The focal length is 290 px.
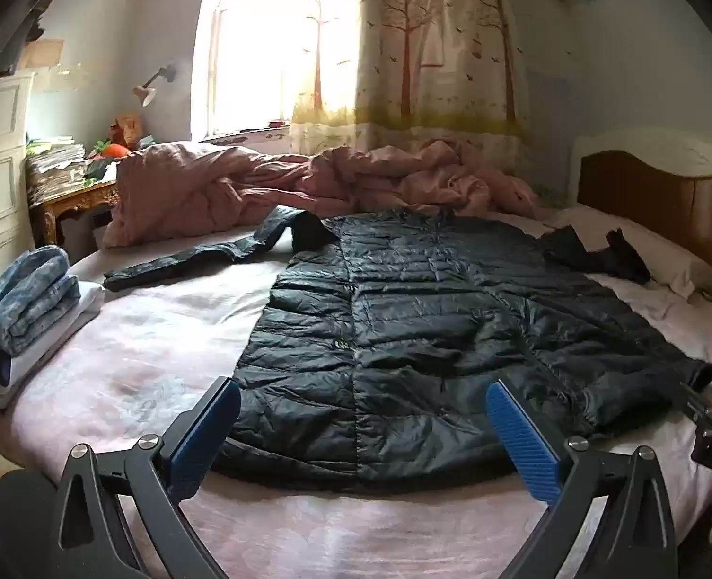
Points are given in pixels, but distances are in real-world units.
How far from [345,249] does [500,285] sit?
0.904ft

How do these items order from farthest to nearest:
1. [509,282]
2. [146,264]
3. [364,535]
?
1. [146,264]
2. [509,282]
3. [364,535]

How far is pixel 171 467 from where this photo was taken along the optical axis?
0.055 m

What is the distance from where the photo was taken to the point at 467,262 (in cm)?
46.8

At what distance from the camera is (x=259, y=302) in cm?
36.0

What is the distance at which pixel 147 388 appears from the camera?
20.4 cm

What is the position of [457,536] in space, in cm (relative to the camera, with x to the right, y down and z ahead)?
(5.6, 13.7, 11.0)

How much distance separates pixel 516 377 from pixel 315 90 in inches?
55.65

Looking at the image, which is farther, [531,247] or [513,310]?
[531,247]

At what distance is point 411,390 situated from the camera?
19.8cm

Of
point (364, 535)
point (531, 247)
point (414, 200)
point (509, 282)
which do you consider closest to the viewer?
point (364, 535)

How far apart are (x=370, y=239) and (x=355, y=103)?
3.040ft

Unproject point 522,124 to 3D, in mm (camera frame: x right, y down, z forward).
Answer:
(798, -806, 1071)

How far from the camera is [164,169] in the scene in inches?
22.80

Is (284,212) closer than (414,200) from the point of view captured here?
Yes

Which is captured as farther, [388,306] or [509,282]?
[509,282]

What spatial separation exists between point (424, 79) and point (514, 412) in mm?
1478

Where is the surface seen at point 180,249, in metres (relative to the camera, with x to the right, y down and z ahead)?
(-0.399, -0.093, 0.571)

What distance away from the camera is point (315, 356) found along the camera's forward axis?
243 millimetres

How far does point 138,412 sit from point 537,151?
1.775 m

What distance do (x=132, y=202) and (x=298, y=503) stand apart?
0.758 metres

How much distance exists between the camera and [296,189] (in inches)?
33.65

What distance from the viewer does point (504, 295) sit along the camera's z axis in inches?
13.52
